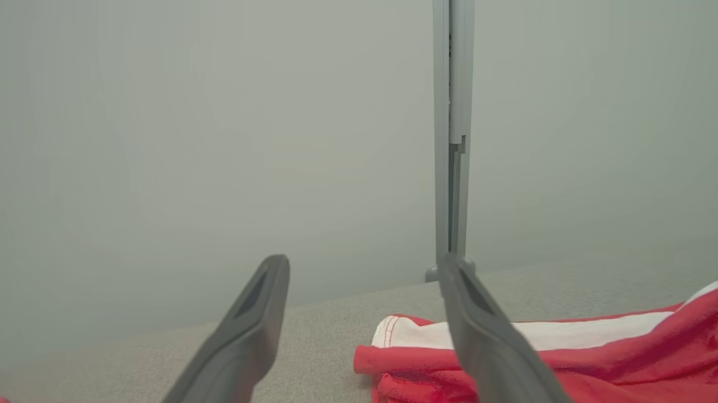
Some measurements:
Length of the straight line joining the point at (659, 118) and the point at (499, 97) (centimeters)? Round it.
The distance is about 38 centimeters.
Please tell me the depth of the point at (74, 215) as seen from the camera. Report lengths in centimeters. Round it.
Depth: 57 centimeters.
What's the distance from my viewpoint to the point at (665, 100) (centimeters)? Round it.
It's about 76 centimeters away.
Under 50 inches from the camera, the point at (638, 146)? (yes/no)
Yes.
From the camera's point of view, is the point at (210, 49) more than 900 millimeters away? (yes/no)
No.
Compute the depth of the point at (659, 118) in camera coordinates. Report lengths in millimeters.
Somewhere near 765 millimeters.
